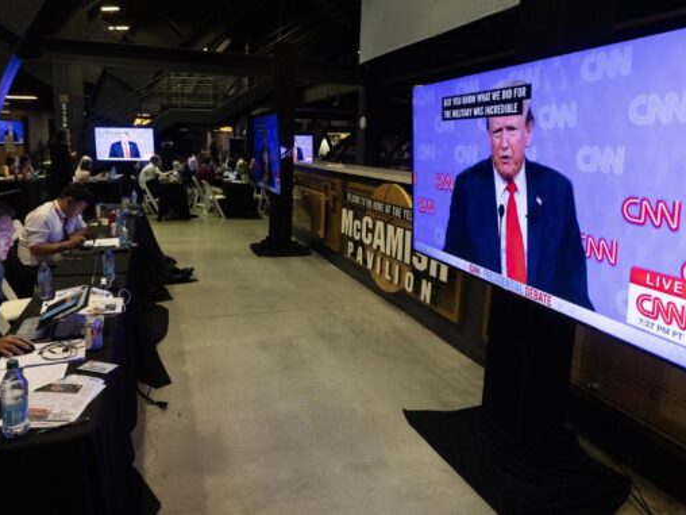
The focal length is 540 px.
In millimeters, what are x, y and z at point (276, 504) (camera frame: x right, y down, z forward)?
(-311, 1146, 2502)

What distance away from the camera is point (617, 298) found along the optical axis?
6.71 ft

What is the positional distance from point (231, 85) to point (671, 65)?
17060mm

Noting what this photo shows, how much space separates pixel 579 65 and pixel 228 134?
28.8 m

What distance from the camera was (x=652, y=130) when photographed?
6.08ft

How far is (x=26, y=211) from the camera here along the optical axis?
31.8 feet

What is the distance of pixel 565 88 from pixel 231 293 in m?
4.35

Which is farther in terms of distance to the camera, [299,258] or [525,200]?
[299,258]

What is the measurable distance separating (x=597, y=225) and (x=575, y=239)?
119 mm

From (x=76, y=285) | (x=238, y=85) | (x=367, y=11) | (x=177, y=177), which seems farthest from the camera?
(x=238, y=85)

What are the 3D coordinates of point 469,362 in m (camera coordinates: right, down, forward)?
(0.98, 0.82, 4.25)

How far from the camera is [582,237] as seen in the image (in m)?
2.17

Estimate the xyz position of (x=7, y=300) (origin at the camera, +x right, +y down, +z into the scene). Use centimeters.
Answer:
(-229, 29, 361)

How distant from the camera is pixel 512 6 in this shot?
5.72 metres

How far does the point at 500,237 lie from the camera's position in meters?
2.63

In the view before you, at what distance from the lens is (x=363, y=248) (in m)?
6.11

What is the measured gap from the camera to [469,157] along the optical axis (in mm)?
2794

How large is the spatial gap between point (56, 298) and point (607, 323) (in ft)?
8.82

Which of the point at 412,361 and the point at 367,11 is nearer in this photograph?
the point at 412,361

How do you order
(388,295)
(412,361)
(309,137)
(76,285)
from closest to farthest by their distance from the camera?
(76,285) → (412,361) → (388,295) → (309,137)

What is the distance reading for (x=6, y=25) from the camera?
6.98 m

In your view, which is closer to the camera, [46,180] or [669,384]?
[669,384]

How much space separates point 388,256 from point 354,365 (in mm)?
1603
